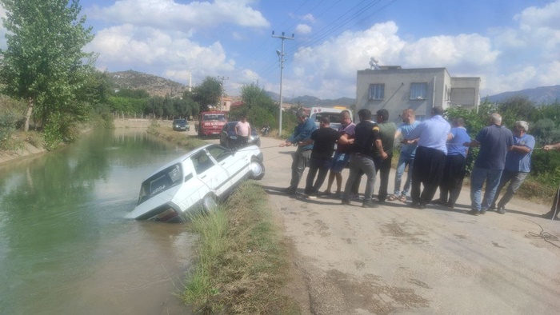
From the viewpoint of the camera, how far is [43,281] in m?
5.96

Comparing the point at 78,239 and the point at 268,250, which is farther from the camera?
the point at 78,239

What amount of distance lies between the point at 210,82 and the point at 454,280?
74327mm

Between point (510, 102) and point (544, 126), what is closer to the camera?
point (544, 126)

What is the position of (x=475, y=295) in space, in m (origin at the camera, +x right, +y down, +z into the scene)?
(1.92, 1.35, 4.34)

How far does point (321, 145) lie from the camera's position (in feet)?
27.6

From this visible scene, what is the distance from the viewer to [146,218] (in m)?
8.55

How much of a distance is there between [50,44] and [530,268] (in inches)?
861

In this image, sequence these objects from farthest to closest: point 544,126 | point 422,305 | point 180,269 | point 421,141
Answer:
point 544,126 > point 421,141 > point 180,269 > point 422,305

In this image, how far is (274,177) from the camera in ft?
39.7

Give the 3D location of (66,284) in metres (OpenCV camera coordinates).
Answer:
(-2.82, 1.68, 5.85)

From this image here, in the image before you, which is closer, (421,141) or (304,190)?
(421,141)

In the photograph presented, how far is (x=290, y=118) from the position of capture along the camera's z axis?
39.5m

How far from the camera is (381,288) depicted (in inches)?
177

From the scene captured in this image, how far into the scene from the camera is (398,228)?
21.5 feet

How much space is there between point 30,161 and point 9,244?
12.6 meters

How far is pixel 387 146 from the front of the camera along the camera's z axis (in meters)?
8.04

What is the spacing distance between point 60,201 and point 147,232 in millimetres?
4173

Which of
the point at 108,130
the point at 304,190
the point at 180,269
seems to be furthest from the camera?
the point at 108,130

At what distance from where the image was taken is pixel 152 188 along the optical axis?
29.5 feet

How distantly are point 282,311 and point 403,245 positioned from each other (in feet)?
7.79

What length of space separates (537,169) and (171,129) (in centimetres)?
3596

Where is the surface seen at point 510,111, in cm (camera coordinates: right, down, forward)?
(868, -174, 1669)
